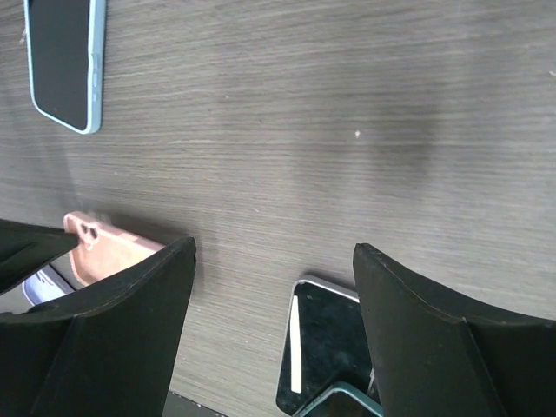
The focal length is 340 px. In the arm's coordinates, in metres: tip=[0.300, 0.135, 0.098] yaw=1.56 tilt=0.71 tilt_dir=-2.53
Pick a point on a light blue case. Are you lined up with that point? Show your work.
Light blue case: at (97, 13)
Where the gripper would land if it went straight down: (332, 200)
Gap right in the image ≈ -0.180 m
Gap up in the image ≈ 0.120 m
Image right, in the arm's axes = (cos(yaw), sin(yaw)) = (cos(1.56), sin(1.56)) = (0.011, 1.000)
Image up, in the arm's axes = (-sin(yaw), cos(yaw)) = (-1.000, 0.011)
Move = gap right × image right + gap up × image up = -0.180 × (0.011, 1.000) + 0.120 × (-1.000, 0.011) = (-0.122, -0.179) m
Target = tip + move = (0.300, 0.135) + (-0.122, -0.179) = (0.178, -0.044) m
Distance to move = √((-0.122)² + (-0.179)²) = 0.217 m
Lined up (within 0.02 m)? 0.217 ≥ 0.02, so no
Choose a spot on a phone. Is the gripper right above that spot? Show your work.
Phone: at (64, 29)
Where the gripper would land if it went straight down: (332, 200)
Gap right in the image ≈ -0.217 m
Gap up in the image ≈ 0.112 m
Image right, in the arm's axes = (cos(yaw), sin(yaw)) = (cos(1.56), sin(1.56)) = (0.011, 1.000)
Image up, in the arm's axes = (-sin(yaw), cos(yaw)) = (-1.000, 0.011)
Move = gap right × image right + gap up × image up = -0.217 × (0.011, 1.000) + 0.112 × (-1.000, 0.011) = (-0.114, -0.216) m
Target = tip + move = (0.300, 0.135) + (-0.114, -0.216) = (0.186, -0.081) m
Distance to move = √((-0.114)² + (-0.216)²) = 0.244 m
Lined up (within 0.02 m)? 0.244 ≥ 0.02, so no
